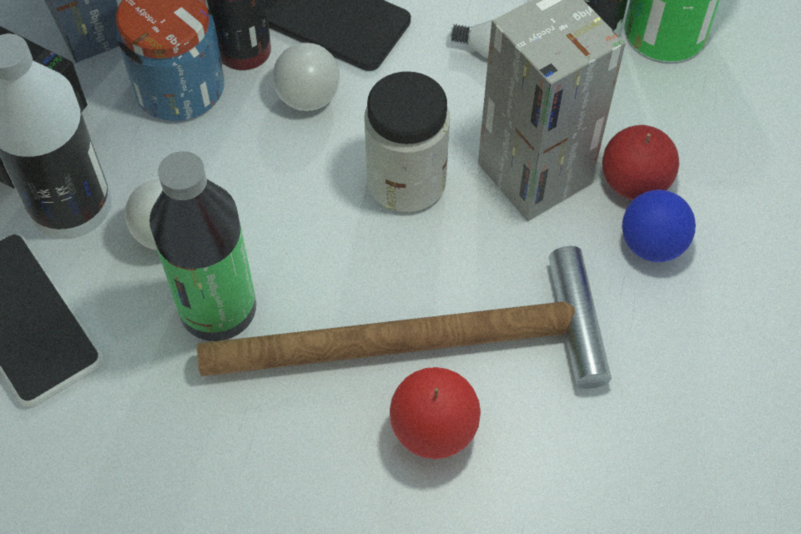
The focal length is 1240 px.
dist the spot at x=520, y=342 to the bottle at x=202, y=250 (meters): 0.26
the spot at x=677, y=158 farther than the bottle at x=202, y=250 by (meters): 0.15
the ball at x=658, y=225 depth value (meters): 0.94
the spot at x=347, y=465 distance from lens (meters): 0.90
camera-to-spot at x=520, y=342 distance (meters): 0.95
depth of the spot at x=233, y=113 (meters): 1.06
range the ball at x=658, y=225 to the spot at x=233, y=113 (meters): 0.37
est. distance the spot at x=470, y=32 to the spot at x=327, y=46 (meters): 0.13
